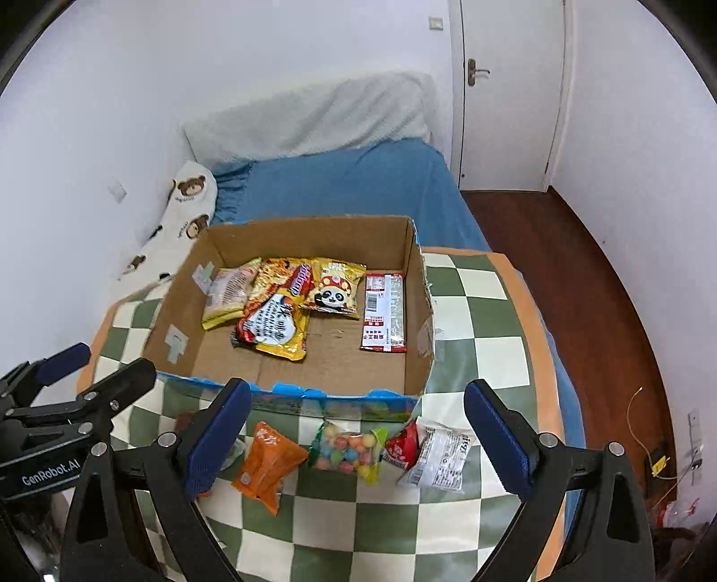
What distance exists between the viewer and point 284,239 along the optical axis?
391 millimetres

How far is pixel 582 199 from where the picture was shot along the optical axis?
1.35 m

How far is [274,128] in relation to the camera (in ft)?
4.22

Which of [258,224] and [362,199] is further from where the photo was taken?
[362,199]

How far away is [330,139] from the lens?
136.4cm

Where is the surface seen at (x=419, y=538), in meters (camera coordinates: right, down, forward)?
(0.075, 0.273, 0.232)

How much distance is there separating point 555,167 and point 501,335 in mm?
2102

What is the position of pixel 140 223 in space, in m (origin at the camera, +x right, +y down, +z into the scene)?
(-1.020, -0.397, 0.982)

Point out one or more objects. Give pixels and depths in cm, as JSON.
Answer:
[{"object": "panda bag", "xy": [334, 291], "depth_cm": 37.7}, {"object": "checkered tablecloth", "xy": [489, 340], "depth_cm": 34.5}, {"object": "noodle pack", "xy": [274, 327], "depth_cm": 35.1}, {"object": "white packet", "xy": [442, 452], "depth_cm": 26.7}, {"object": "orange packet", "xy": [267, 466], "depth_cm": 27.5}, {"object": "open cardboard box", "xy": [421, 323], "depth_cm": 29.2}]

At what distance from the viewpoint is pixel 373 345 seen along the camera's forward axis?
352mm

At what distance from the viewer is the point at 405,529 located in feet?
0.79

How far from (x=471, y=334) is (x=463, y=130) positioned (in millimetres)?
1657

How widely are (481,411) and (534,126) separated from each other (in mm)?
2132

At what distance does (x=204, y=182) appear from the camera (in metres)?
1.19

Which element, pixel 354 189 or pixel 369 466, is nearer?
pixel 369 466

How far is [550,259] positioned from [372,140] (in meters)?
1.25

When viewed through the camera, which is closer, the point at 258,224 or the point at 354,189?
the point at 258,224

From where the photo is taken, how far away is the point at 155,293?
1.422 ft
